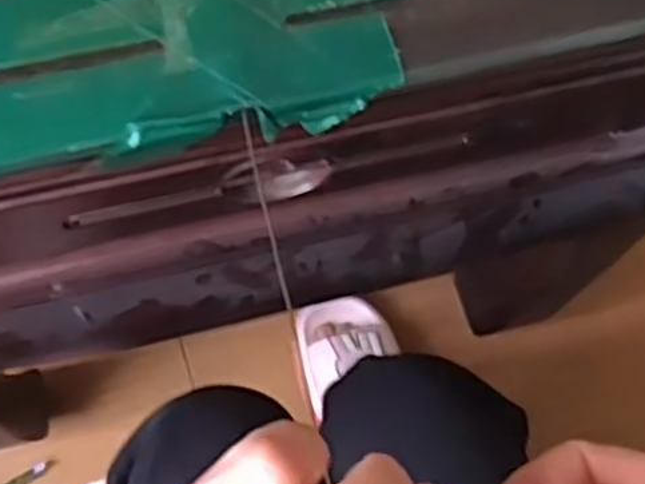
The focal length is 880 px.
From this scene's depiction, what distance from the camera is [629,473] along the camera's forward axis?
0.868 feet

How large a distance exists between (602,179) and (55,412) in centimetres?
58.6

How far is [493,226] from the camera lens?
61.7cm

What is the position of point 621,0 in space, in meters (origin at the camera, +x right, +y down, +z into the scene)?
(0.147, -0.120, 0.440)

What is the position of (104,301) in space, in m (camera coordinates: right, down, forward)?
(-0.142, 0.038, 0.569)

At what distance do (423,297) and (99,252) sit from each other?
51.3cm

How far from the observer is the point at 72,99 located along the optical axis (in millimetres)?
396

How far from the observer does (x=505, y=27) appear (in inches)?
16.95

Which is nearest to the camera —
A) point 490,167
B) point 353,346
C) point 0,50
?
point 0,50

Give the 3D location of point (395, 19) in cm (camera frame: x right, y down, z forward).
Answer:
(3.5, -10.8, 42.6)

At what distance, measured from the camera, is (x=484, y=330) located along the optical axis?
0.931 meters

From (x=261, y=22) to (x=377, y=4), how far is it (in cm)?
5.8

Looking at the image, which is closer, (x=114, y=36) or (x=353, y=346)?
(x=114, y=36)

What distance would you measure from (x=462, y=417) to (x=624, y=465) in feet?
1.009

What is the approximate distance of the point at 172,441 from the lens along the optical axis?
0.539m

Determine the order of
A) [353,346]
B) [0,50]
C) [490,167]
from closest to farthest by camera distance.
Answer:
1. [0,50]
2. [490,167]
3. [353,346]

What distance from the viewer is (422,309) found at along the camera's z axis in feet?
3.231

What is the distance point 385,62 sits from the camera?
1.363 ft

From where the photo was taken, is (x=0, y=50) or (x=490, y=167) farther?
(x=490, y=167)

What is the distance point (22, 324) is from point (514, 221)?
0.338 m

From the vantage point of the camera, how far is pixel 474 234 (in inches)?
24.48

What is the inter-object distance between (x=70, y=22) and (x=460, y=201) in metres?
0.285
